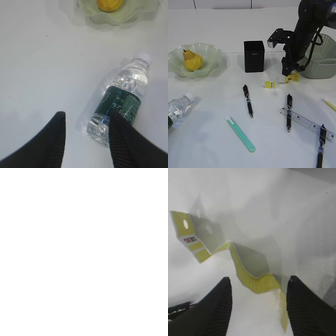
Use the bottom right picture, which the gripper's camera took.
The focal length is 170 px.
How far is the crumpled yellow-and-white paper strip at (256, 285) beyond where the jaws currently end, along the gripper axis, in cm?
2.5 cm
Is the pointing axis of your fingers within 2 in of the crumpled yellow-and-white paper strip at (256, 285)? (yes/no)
yes
